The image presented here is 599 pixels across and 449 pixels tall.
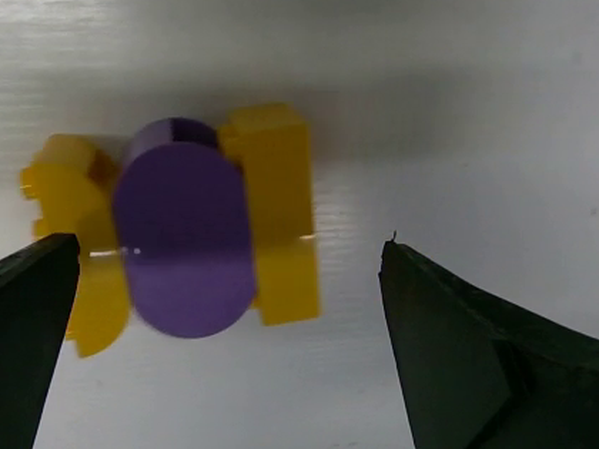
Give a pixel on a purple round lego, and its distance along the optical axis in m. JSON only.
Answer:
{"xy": [186, 241], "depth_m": 0.160}

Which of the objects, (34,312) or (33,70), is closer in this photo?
(34,312)

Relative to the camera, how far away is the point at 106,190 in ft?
0.505

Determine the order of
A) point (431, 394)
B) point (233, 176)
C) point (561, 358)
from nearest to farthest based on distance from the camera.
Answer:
1. point (561, 358)
2. point (431, 394)
3. point (233, 176)

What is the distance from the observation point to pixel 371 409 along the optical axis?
0.803 ft

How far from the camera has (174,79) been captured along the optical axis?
172 millimetres

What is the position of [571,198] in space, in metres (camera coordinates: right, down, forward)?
(0.104, -0.010, 0.224)

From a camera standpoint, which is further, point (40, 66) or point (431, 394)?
point (40, 66)

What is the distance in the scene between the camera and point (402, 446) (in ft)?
0.845

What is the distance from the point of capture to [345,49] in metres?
0.181

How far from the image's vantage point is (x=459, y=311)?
0.099 metres

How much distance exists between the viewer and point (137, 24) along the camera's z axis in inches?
6.42

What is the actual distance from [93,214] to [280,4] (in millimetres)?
85

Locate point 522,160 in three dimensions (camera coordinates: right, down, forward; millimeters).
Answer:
(82, -24, 212)

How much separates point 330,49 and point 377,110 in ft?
0.089

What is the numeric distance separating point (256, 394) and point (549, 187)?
139mm

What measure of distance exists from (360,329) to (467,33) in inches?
4.59

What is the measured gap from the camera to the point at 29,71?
0.528 feet
